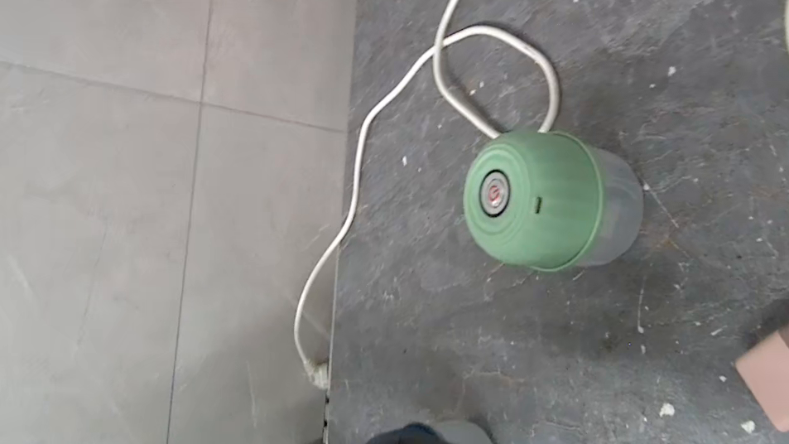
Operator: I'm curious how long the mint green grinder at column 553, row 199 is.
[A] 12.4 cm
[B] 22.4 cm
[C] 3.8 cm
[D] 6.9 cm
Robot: A
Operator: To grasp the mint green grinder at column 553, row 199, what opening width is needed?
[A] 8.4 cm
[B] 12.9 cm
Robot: A
